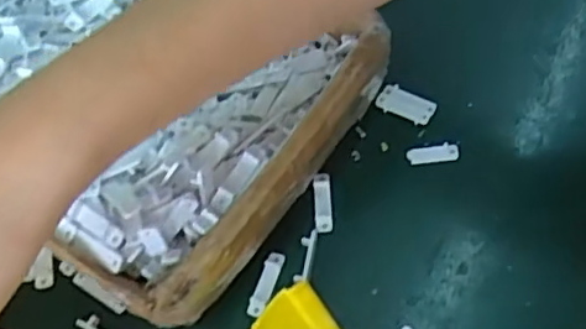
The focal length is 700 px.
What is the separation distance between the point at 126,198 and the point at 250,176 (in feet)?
0.199

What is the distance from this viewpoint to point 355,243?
1.392 ft

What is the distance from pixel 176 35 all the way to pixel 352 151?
8.70 inches

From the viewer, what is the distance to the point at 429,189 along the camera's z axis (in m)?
0.433

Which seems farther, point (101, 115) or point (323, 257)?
point (323, 257)

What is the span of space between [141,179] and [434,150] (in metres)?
0.177

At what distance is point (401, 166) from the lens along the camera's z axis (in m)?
0.440

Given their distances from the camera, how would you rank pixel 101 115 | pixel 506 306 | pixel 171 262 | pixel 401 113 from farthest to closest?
pixel 401 113
pixel 506 306
pixel 171 262
pixel 101 115

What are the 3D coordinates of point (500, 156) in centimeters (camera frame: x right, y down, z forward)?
(13.7, -0.5, 44.6)

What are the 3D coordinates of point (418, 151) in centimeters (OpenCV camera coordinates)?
(8.0, -0.8, 43.7)

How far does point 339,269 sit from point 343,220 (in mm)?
30

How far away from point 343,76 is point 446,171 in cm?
10.7

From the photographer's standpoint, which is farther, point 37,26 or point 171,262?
point 37,26

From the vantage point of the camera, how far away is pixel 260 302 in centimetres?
41.2

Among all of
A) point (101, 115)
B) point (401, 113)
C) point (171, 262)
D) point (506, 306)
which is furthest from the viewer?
point (401, 113)

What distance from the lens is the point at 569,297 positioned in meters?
0.393

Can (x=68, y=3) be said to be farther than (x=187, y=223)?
Yes

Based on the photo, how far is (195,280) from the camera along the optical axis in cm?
35.0

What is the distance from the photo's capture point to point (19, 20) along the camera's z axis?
0.411m

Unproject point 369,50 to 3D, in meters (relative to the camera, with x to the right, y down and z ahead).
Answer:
(0.043, -0.064, 0.387)

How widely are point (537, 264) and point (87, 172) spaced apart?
0.272 metres

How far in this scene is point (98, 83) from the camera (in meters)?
0.232

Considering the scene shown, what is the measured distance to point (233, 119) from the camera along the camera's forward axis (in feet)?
1.341
